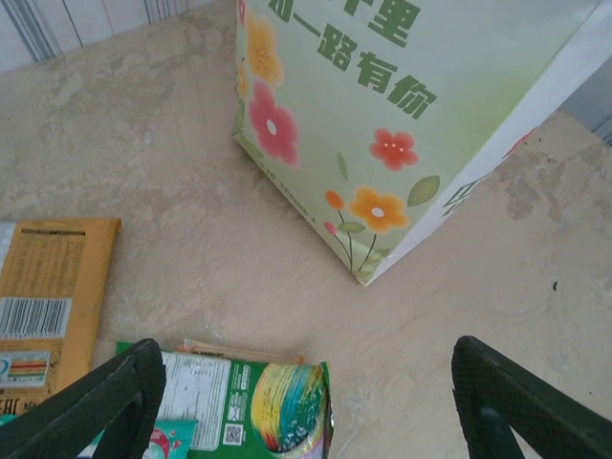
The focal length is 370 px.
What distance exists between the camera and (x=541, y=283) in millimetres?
378

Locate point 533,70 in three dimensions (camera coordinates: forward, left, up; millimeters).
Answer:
(154, -96, 65)

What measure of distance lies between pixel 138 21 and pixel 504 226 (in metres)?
0.492

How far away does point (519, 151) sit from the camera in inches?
18.17

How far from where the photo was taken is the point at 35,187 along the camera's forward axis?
338 millimetres

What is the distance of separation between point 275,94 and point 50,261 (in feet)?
0.707

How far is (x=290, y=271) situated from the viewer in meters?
0.341

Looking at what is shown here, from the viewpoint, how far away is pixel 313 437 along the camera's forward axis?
251mm

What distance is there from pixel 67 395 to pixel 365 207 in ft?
0.716

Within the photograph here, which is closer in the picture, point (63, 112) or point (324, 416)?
point (324, 416)

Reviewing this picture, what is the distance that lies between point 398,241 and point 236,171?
188 millimetres

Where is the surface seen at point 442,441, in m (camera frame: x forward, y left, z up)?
(0.295, -0.112, -0.171)

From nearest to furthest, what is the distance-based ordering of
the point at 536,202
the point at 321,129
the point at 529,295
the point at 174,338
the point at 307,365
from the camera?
1. the point at 321,129
2. the point at 307,365
3. the point at 174,338
4. the point at 529,295
5. the point at 536,202

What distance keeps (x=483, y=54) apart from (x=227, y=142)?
285mm

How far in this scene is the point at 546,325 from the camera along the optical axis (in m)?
0.357

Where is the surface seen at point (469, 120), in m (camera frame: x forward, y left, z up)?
(0.181, -0.082, 0.052)

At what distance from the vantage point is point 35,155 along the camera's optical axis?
0.353 metres

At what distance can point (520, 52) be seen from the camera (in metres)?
0.150

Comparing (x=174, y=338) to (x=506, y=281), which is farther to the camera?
(x=506, y=281)

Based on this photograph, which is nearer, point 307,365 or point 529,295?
point 307,365

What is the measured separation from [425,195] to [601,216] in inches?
13.58

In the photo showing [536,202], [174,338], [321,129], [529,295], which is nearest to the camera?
[321,129]

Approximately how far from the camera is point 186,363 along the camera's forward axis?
26.3 cm
